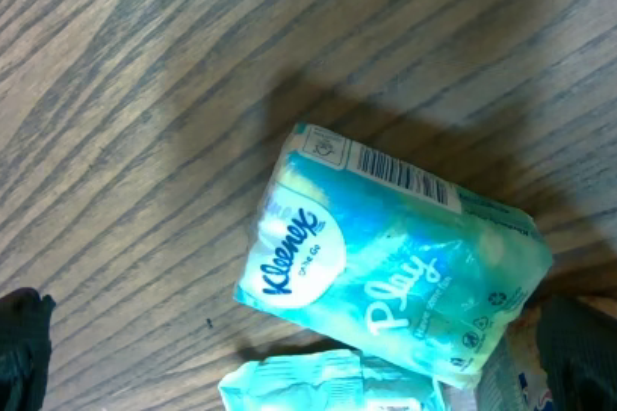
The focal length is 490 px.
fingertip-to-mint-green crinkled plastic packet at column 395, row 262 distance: 4.0 cm.
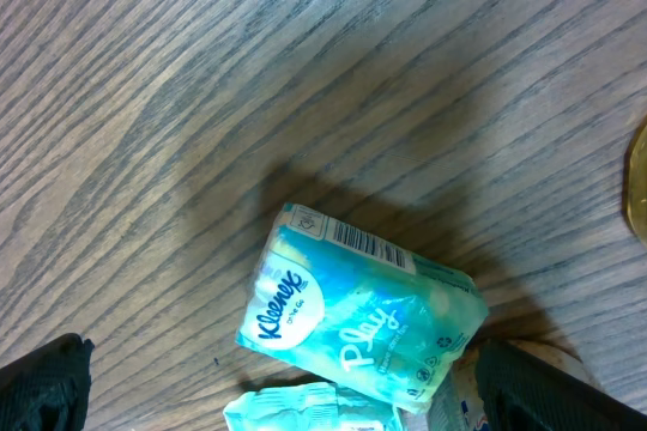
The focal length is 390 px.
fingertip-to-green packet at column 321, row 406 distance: 10.5 cm.
